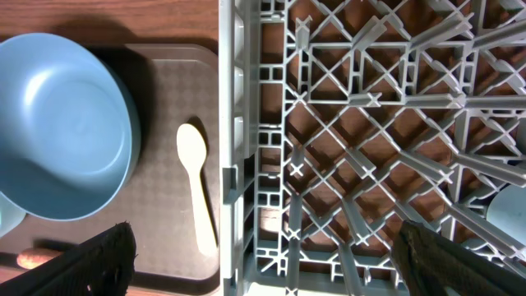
my fingertips and the spoon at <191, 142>: how far apart? In centimeters, please. A rough figure will do. Number only.
Answer:
22
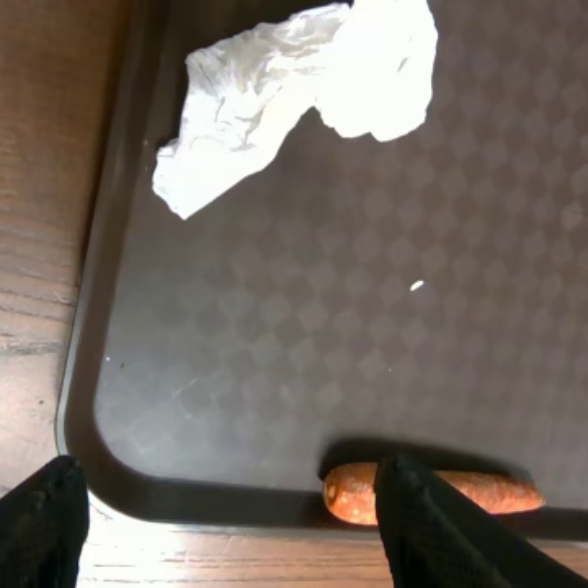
my fingertips and the carrot: how far apart? In centimeters, please. A rough figure will do. Number only.
Answer:
23
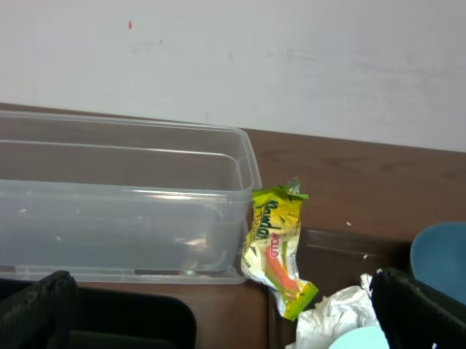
my fingertips and the small green-and-orange snack wrapper: how far apart? In centimeters, please. A rough figure will do. Number only.
Answer:
17
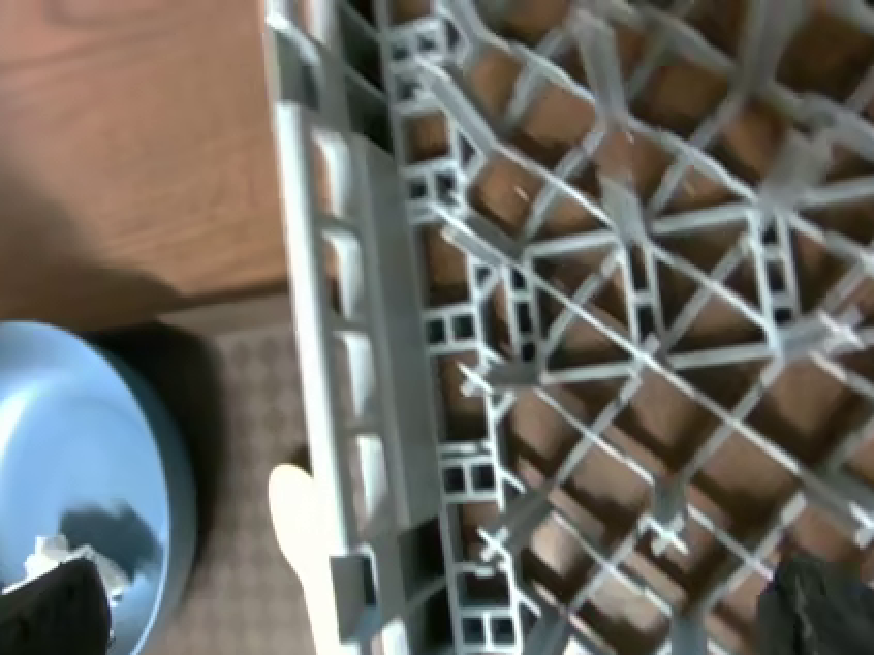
my fingertips and the white tissue at <46, 546>: how far apart? In centimeters, please. A rough figure will do. Number only.
Answer:
36
